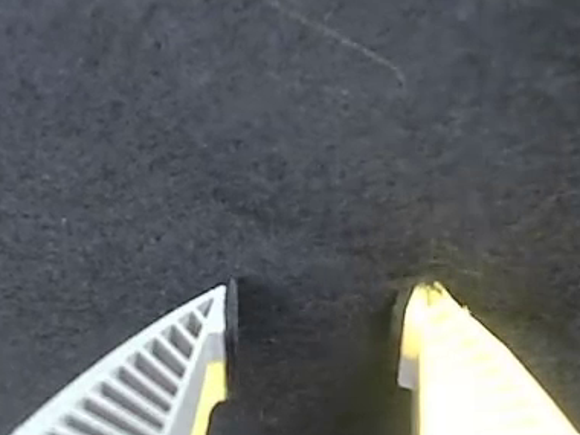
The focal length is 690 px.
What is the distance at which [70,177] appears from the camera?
0.149 m

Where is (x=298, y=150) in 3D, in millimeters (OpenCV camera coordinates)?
(2, -14, 144)

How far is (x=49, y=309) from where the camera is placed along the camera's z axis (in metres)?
0.159

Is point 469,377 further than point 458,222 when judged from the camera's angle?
No

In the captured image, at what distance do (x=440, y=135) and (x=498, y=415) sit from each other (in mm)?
60

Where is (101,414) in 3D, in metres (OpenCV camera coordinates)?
(-0.027, 0.028, 0.098)

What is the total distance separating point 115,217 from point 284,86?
0.155 feet

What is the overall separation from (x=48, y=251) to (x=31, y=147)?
2.4 centimetres

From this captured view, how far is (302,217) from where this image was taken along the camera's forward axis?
147 mm

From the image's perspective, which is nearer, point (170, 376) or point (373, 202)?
point (170, 376)

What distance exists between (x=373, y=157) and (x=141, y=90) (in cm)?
5.0

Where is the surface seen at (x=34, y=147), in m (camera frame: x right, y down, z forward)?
(-0.055, -0.015, 0.147)

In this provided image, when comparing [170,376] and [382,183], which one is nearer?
[170,376]

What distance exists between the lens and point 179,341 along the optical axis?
0.116 m

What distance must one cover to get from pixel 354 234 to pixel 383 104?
0.028 meters

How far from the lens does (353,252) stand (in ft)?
0.486

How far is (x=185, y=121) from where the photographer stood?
0.145 meters

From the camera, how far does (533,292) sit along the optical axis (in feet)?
0.464

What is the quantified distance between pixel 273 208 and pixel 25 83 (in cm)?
5.8

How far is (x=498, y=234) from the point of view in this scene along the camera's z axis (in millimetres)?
141

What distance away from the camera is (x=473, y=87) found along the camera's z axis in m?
0.134
